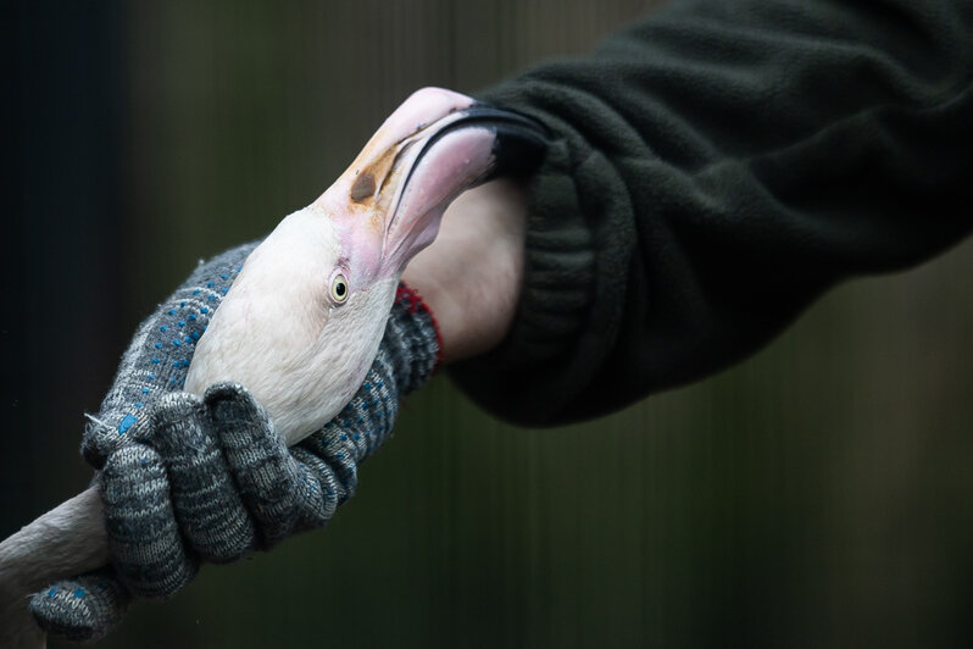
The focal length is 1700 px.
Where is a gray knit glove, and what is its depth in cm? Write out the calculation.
Position in the image: (217, 456)
Endpoints: (31, 606), (418, 299)
Size in the image = √((418 − 31)² + (606 − 299)²) = 494 px
Real size ≈ 19.5 cm
Distance from the camera = focal length × real size ÷ size in the image = 1700 × 19.5 ÷ 494 = 67.1 cm
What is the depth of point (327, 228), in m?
0.735
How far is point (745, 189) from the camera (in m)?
0.848
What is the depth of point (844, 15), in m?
0.889
